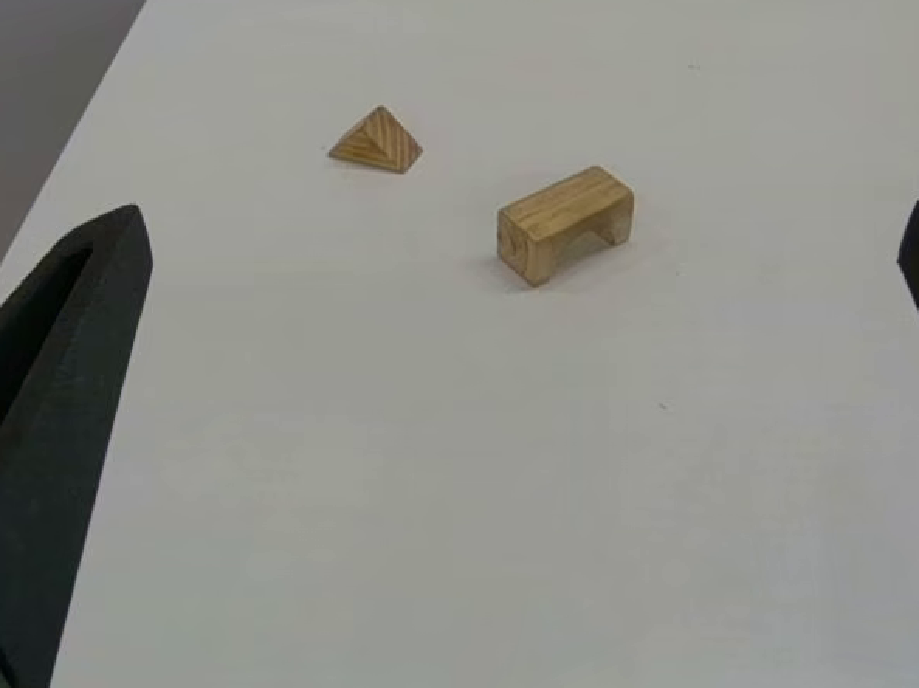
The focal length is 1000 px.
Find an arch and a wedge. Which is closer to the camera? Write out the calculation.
Arch: pixel (564, 225), depth ≈ 46.0 cm
Wedge: pixel (378, 143), depth ≈ 54.1 cm
Depths: 46.0 < 54.1
Closer: arch
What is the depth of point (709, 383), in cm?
42.6
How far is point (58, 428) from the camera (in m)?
0.090
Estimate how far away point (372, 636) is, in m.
0.343
